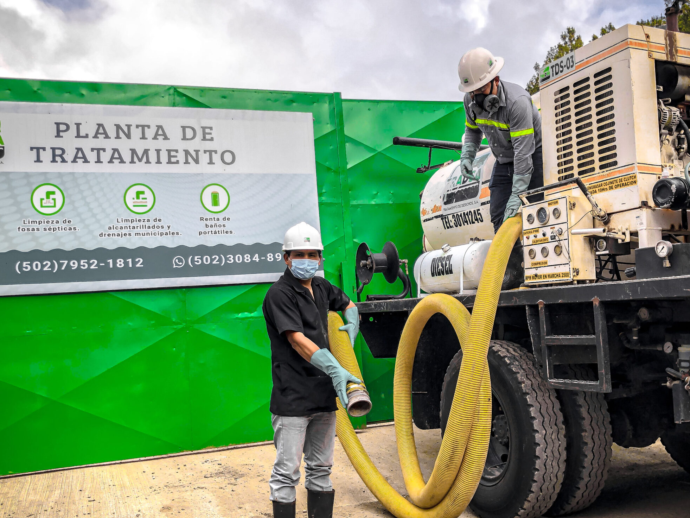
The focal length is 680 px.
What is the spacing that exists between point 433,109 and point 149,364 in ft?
14.8

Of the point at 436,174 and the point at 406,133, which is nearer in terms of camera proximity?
the point at 436,174

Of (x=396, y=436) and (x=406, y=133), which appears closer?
(x=396, y=436)

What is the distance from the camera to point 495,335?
5040mm

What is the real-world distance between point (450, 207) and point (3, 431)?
15.5 feet

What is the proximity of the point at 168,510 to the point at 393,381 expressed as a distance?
2.85m

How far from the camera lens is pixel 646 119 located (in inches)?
162

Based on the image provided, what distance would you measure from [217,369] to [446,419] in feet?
9.91

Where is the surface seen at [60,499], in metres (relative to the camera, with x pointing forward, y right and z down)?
(5.69, -2.36, 2.00)

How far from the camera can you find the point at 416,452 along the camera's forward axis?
5377mm

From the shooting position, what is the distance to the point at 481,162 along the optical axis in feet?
19.9

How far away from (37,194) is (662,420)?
5906 millimetres

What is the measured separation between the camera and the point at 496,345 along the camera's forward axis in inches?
184

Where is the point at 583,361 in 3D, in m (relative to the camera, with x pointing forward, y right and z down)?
(4.02, 1.44, 0.61)

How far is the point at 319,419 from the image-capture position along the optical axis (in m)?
4.30

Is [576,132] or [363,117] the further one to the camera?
[363,117]

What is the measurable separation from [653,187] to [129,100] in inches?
210

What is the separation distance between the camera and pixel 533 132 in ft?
16.5

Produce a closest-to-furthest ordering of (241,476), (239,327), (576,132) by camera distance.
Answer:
(576,132)
(241,476)
(239,327)

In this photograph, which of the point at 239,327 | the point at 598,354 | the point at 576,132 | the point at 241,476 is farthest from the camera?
the point at 239,327

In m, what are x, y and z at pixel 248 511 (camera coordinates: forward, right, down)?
(5.17, -0.73, 1.92)

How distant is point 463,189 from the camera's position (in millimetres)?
6265

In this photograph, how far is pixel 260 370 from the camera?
288 inches
